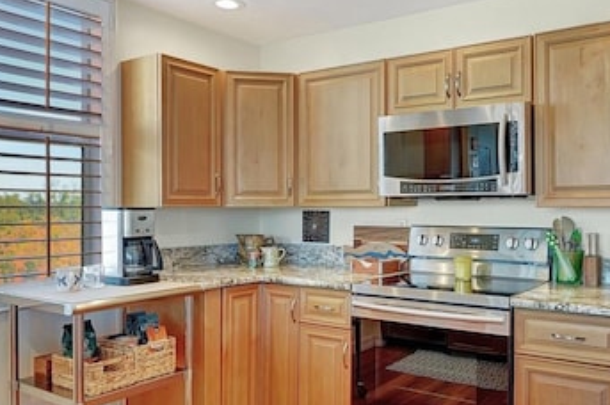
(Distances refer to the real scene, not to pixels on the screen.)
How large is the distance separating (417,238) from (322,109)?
3.09 ft

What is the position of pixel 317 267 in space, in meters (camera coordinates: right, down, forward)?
(0.09, 0.42, 3.58)

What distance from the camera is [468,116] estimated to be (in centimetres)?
262

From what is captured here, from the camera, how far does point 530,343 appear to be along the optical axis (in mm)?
2151

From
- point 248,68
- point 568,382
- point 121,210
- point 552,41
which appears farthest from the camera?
point 248,68

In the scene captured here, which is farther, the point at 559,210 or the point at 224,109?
the point at 224,109

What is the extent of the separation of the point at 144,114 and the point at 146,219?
1.85ft

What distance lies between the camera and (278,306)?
304cm

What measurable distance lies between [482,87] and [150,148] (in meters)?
1.75

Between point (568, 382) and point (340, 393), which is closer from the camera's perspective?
point (568, 382)

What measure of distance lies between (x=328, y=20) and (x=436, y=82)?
0.91 m

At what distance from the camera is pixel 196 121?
128 inches

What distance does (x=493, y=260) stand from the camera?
280 cm

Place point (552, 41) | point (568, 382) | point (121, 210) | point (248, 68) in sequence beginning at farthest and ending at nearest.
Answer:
point (248, 68) > point (121, 210) > point (552, 41) > point (568, 382)

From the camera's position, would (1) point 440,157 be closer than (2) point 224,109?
Yes

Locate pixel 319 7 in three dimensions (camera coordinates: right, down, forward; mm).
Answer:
(96, -1091, 3215)

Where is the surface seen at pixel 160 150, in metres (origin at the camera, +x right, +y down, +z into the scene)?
(-0.73, -0.27, 3.06)

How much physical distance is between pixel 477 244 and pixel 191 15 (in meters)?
2.13

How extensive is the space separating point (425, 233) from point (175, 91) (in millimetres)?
1566

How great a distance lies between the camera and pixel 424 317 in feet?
7.93

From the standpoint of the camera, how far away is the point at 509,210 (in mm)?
2820

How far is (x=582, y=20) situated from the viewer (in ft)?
8.60

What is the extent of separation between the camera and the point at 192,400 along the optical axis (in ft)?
9.36
